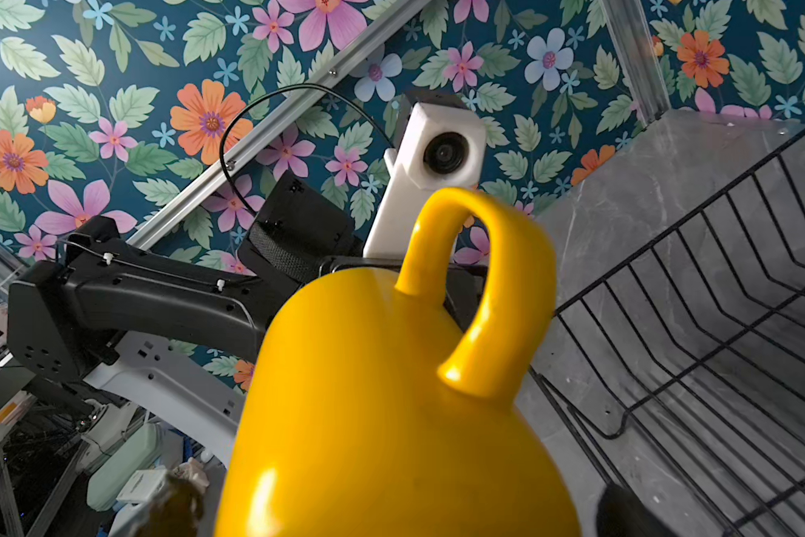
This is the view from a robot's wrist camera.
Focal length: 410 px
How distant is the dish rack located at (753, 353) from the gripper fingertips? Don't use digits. Forty-four centimetres.
